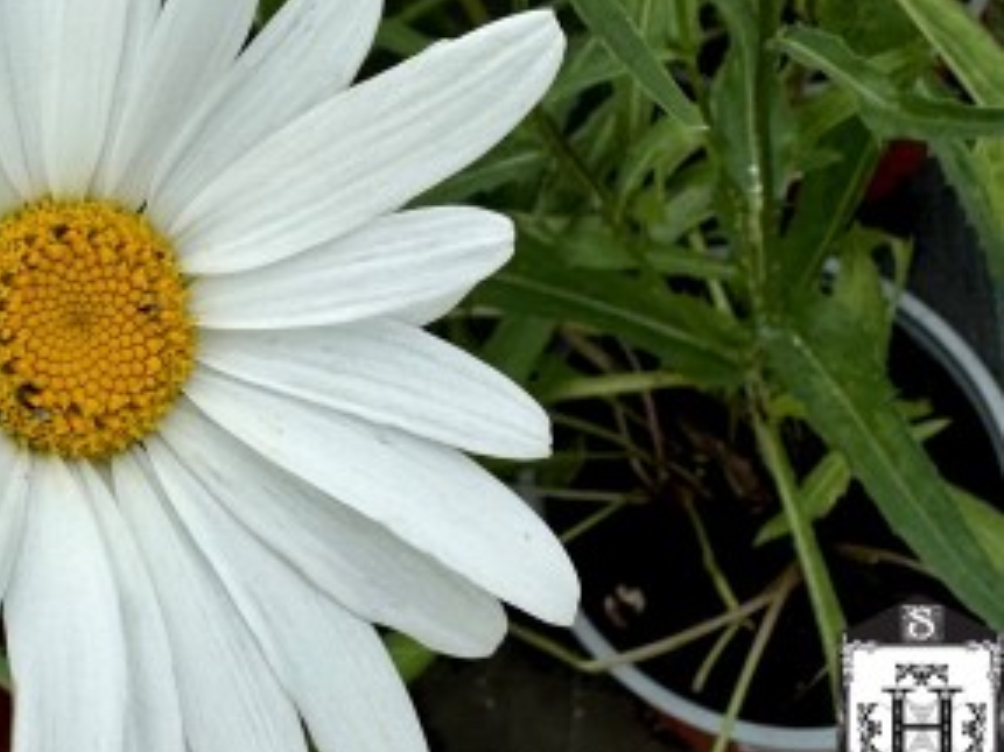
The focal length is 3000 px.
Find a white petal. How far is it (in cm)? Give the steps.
Pixel: (369, 148)
Endpoints: (183, 253), (561, 36)
Apparent size = √((561 - 183)² + (253 - 36)²) = 436 px
True size ≈ 4.7 cm
Depth = focal length × true size / apparent size = 3000 × 4.7 / 436 = 32.3 cm
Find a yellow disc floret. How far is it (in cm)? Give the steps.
Pixel: (78, 327)
Endpoints: (61, 201), (92, 459)
Apparent size = √((92 - 61)² + (459 - 201)²) = 260 px
True size ≈ 2.8 cm
Depth = focal length × true size / apparent size = 3000 × 2.8 / 260 = 32.3 cm
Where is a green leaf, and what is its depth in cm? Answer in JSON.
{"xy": [592, 1], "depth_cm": 38.4}
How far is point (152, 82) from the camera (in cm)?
32.7
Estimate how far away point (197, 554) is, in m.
0.325
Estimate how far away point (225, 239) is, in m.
0.331
